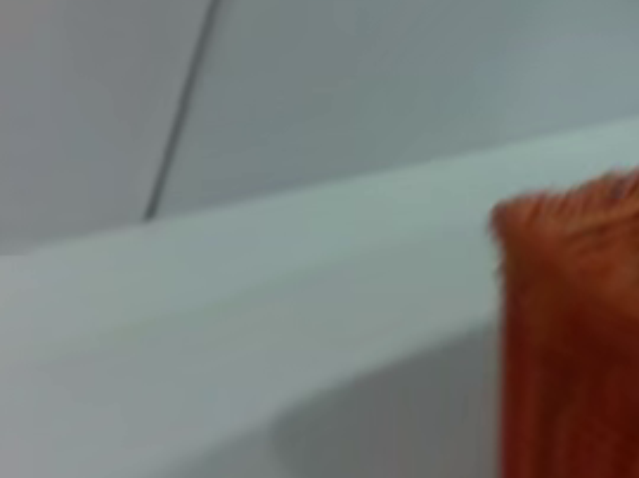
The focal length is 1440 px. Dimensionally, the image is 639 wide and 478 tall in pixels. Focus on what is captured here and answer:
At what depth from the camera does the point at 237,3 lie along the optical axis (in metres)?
0.463

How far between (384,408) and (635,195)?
0.099 metres

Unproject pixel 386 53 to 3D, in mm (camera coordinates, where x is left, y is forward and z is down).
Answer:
(-26, 551, -71)

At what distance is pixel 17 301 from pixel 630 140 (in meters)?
0.427

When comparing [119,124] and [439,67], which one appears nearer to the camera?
[119,124]

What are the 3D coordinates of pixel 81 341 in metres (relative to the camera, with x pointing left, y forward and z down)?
(0.069, 0.420, 0.030)

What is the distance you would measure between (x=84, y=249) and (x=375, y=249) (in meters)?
0.122

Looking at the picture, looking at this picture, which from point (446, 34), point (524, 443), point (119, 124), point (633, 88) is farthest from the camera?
point (633, 88)

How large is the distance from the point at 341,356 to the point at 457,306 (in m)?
0.074

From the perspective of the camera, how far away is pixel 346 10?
20.16 inches

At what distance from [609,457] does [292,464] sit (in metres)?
0.096

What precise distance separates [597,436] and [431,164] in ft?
1.004

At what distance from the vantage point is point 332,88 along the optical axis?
537 mm

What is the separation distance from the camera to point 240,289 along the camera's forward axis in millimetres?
479

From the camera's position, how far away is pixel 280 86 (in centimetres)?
51.0

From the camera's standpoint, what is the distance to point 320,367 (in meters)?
0.451

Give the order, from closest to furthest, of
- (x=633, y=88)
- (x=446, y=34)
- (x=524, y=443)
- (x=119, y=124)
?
(x=524, y=443) → (x=119, y=124) → (x=446, y=34) → (x=633, y=88)

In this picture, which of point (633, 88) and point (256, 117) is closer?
point (256, 117)

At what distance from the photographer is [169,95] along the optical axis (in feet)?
1.530

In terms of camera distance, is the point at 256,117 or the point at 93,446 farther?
the point at 256,117

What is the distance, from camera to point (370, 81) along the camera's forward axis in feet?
1.816

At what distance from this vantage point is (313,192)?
0.569 metres

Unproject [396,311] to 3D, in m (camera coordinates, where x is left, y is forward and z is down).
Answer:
(-0.027, 0.502, 0.025)
